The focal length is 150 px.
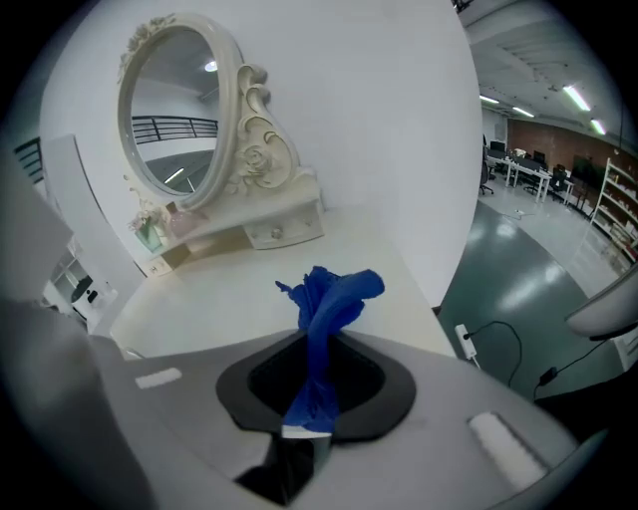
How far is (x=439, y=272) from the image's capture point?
1.846ft

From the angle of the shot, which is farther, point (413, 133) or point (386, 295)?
point (413, 133)

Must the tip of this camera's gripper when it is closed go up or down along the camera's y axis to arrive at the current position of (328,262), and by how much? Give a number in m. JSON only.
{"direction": "up", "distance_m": 0.039}

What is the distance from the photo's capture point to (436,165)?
1.022 ft

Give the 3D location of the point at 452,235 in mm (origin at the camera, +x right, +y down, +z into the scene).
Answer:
(490, -68, 440)

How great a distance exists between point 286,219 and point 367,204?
0.23 m

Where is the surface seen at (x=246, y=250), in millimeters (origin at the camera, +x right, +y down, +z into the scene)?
(-188, -10, 372)

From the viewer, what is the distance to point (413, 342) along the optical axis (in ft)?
0.43

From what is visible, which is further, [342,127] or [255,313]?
[342,127]

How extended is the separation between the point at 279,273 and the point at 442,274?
710mm

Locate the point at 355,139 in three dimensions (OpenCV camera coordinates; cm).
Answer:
(8.5, -26.3, 29.0)

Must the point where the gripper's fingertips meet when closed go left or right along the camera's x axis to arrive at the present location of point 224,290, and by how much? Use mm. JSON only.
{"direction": "left", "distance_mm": 180}

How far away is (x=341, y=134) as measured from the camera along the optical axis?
0.28 meters

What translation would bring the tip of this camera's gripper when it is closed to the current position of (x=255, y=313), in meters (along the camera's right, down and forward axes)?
(-0.088, 0.037, 0.104)

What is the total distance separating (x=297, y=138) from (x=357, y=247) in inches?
10.90

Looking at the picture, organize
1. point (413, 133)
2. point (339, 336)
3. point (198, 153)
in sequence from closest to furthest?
point (339, 336) → point (413, 133) → point (198, 153)

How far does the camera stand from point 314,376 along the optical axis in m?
0.09

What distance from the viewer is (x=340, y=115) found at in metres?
0.26

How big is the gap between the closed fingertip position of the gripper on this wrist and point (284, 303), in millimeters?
117

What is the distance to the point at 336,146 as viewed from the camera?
301 millimetres

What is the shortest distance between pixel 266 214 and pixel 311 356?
0.824 ft

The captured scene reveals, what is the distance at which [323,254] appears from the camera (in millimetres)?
281

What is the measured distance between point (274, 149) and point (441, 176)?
452 mm

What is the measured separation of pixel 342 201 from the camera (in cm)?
39.5

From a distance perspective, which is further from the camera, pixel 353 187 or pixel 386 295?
pixel 353 187

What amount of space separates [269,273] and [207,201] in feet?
1.07

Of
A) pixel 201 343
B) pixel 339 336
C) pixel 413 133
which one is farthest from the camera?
pixel 413 133
